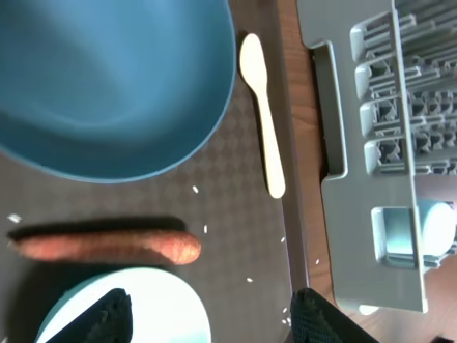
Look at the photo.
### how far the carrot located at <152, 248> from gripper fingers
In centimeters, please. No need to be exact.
approximately 16 cm

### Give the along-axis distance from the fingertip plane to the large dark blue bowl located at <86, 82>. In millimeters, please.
approximately 175 mm

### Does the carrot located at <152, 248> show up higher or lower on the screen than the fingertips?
higher

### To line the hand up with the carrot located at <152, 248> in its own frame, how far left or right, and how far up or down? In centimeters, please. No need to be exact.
4 cm left, 8 cm down

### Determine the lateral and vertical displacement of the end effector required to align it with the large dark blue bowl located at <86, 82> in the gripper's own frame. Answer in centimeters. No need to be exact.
9 cm left, 3 cm up

